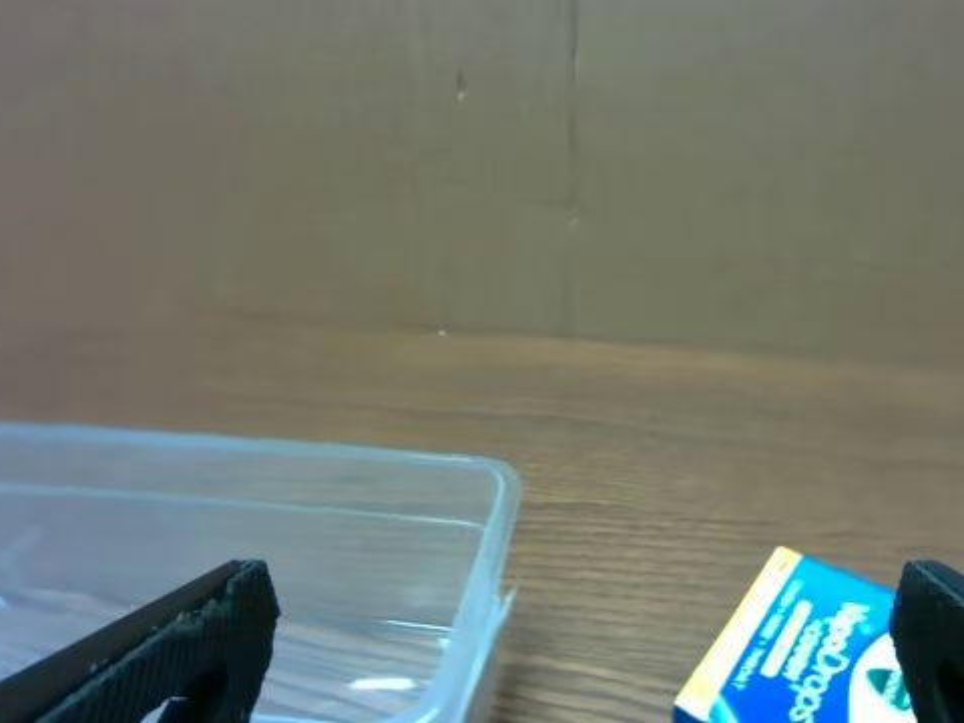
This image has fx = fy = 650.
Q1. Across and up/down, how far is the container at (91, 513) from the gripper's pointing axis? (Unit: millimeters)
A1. left: 248, down: 137

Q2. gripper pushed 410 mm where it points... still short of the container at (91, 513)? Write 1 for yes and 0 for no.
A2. 0

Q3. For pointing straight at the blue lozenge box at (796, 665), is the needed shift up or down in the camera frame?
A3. down

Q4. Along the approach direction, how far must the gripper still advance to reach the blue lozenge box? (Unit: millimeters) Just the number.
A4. 122

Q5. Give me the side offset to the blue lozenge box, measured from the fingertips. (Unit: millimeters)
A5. right: 92

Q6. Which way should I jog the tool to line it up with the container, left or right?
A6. left

